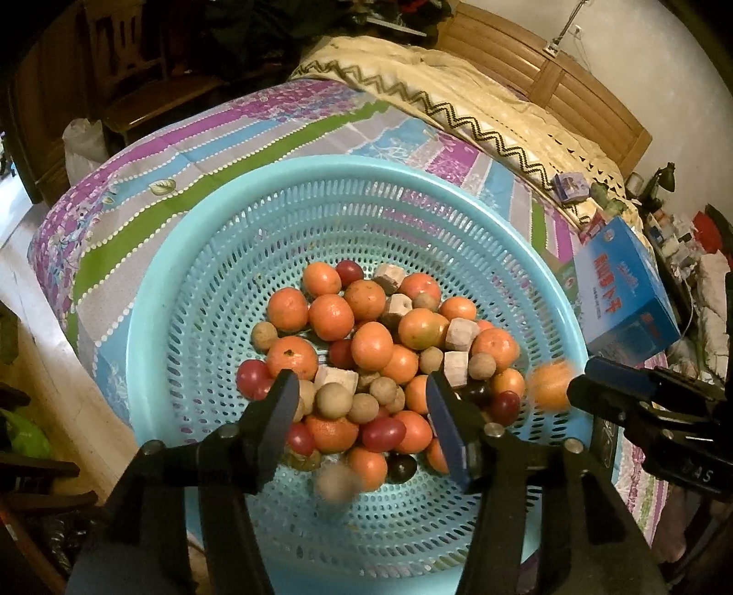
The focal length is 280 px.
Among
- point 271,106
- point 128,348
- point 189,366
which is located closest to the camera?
point 128,348

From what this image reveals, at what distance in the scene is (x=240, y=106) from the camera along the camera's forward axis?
1.491ft

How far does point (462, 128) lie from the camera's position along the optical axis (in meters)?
0.597

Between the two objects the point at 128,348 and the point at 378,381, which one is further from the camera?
the point at 378,381

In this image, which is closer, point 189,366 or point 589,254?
point 189,366

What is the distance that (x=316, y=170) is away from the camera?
0.222m

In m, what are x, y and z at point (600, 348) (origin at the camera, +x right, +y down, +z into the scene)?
(0.248, 0.046, 0.218)

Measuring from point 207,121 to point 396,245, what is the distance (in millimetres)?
455

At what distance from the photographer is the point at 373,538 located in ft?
0.475

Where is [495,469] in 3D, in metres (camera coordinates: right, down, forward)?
(0.037, 0.047, 0.065)

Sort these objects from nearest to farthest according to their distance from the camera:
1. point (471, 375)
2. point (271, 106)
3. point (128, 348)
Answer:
point (128, 348) → point (471, 375) → point (271, 106)

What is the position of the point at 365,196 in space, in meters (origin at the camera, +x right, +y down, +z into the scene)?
(0.000, -0.106, 0.260)

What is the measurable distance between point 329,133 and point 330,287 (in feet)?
1.109

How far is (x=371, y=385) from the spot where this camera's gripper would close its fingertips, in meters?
0.083

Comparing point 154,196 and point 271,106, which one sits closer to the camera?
point 154,196

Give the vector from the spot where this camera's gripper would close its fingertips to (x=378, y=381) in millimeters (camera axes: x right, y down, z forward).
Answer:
(10, 24, 79)

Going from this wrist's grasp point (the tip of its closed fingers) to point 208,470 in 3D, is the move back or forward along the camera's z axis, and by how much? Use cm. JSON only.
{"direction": "back", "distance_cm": 7.3}

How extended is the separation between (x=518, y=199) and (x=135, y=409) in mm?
693

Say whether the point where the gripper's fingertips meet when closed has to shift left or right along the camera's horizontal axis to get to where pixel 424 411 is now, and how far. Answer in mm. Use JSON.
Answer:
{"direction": "right", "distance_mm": 50}

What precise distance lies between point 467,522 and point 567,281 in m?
0.331

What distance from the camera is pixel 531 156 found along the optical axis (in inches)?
23.06

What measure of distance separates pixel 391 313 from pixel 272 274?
0.117 metres

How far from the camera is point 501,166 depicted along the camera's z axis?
0.603 meters

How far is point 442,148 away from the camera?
54.8cm

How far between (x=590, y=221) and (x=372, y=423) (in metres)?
0.749

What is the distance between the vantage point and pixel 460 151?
57.0 cm

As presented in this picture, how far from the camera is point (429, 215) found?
0.913ft
